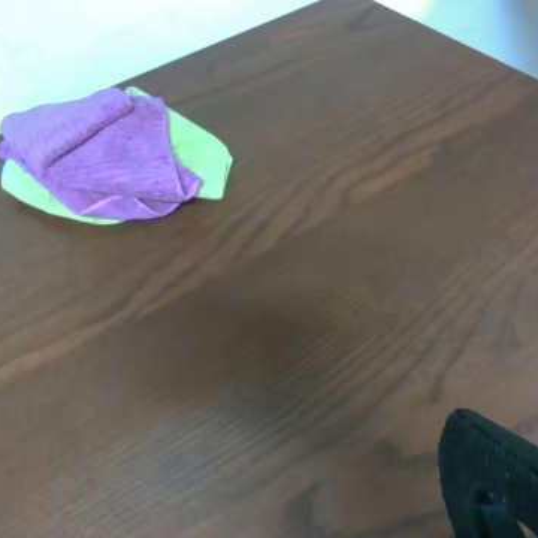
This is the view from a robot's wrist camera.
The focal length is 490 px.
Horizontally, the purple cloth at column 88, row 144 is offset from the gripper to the left.
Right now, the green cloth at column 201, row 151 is 0.418 m from the gripper tips.
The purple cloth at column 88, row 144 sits 0.452 m from the camera.
